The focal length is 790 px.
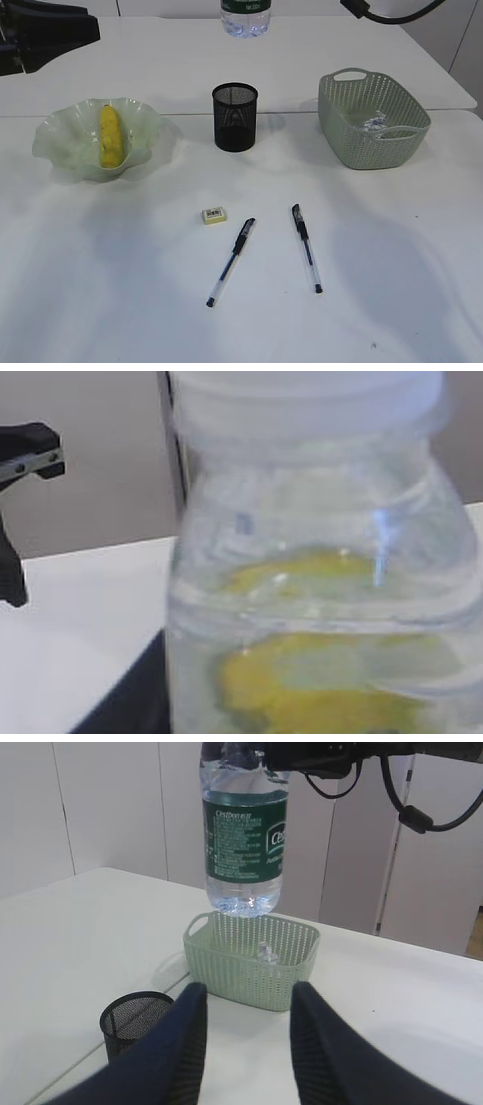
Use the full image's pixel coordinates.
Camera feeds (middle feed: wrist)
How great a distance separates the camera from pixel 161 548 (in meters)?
0.881

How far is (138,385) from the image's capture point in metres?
1.294

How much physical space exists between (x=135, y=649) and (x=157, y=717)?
657 mm

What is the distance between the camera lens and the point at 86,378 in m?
1.278

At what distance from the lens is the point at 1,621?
801mm

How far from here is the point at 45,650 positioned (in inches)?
29.76

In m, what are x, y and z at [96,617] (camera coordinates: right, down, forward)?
(-0.135, 0.061, 0.788)

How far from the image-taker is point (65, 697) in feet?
2.286

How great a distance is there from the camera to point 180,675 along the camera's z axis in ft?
0.331

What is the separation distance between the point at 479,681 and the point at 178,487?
1322mm

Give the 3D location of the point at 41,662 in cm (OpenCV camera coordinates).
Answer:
(-17.3, 9.4, 74.3)

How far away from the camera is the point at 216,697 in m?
0.098
